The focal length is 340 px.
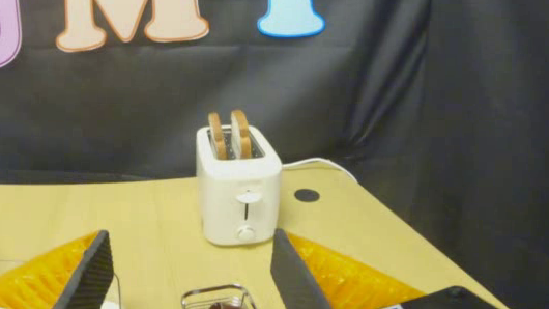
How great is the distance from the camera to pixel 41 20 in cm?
56.5

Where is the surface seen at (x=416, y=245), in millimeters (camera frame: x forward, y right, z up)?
(565, 274, -198)

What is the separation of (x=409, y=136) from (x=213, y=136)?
0.65 metres

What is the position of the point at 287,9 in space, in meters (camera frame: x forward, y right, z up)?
(0.738, 0.046, 0.392)

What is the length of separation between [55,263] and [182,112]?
28.31 inches

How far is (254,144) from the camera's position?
606 mm

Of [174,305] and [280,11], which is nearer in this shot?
[174,305]

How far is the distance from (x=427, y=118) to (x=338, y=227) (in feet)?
1.72

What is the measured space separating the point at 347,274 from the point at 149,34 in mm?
736

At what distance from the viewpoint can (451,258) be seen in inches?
35.04

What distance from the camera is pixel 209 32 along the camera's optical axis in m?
0.72

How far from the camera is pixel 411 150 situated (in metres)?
0.97

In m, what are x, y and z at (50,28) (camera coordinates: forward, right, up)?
(0.582, -0.509, 0.321)

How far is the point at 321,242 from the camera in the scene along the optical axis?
574 millimetres

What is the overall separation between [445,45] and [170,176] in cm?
87.4

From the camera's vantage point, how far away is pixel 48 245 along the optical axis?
0.47 meters

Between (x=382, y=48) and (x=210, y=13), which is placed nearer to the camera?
(x=210, y=13)

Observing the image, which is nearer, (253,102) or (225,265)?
(225,265)

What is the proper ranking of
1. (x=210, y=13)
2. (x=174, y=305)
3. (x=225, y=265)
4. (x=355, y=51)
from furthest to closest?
(x=355, y=51) → (x=210, y=13) → (x=225, y=265) → (x=174, y=305)

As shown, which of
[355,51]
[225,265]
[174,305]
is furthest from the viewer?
[355,51]

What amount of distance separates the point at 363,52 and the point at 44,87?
81.6cm

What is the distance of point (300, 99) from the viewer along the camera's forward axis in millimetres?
816

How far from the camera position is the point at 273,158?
0.53 meters
